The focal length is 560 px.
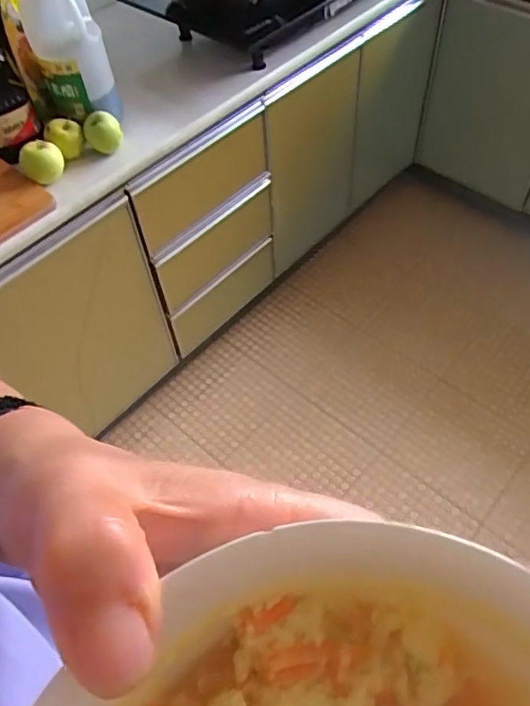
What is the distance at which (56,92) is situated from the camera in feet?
3.114

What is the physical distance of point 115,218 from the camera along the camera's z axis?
112.6 cm

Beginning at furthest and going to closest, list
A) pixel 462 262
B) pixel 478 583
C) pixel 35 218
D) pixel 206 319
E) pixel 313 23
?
pixel 462 262 → pixel 206 319 → pixel 313 23 → pixel 35 218 → pixel 478 583

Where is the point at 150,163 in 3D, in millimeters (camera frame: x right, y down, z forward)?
(-212, -353, 1029)

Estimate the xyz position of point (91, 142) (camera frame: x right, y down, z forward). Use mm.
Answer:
(-305, -373, 979)

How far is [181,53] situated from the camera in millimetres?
1202

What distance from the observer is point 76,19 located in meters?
0.862

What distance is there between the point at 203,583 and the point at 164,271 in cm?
122.0

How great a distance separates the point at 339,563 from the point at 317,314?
1692mm

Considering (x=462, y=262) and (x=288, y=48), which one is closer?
(x=288, y=48)

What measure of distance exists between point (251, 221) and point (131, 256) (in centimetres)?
36.6

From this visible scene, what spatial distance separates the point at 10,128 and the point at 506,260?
1.452 m

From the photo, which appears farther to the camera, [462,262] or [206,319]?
[462,262]

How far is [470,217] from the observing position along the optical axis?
185.3 cm

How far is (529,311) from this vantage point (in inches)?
65.93

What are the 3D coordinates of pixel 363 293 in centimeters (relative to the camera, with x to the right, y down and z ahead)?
(31.7, -19.3, 177.8)

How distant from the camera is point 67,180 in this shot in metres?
0.948

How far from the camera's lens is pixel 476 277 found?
1742 mm

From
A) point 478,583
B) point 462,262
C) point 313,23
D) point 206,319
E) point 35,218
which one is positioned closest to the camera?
point 478,583

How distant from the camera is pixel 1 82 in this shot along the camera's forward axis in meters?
0.884

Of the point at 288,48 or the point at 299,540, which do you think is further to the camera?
the point at 288,48

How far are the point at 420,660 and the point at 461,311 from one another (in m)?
1.646

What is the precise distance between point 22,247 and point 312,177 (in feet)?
3.203
